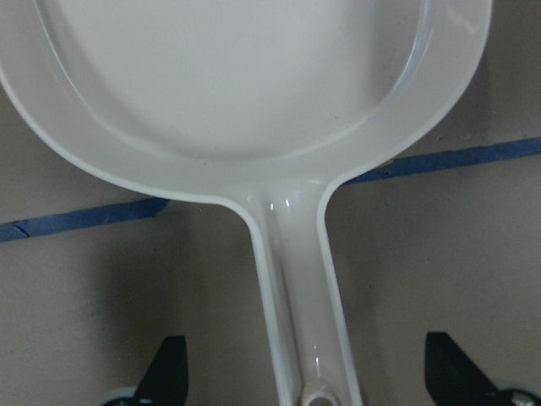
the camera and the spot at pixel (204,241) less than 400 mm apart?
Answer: yes
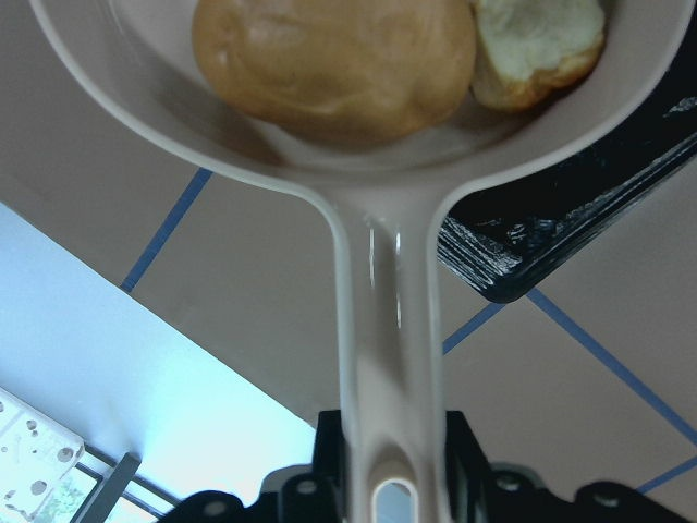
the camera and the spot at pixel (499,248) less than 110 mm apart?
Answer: no
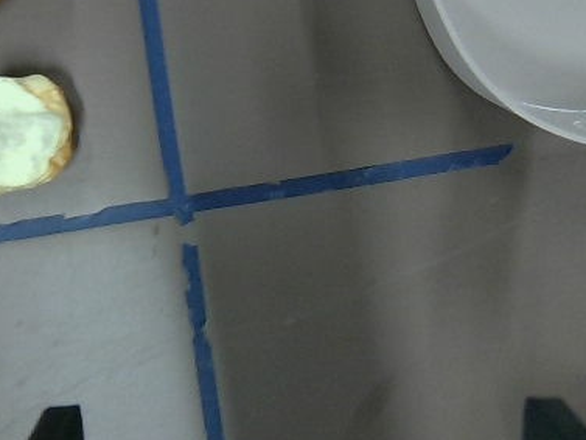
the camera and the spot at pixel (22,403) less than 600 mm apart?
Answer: yes
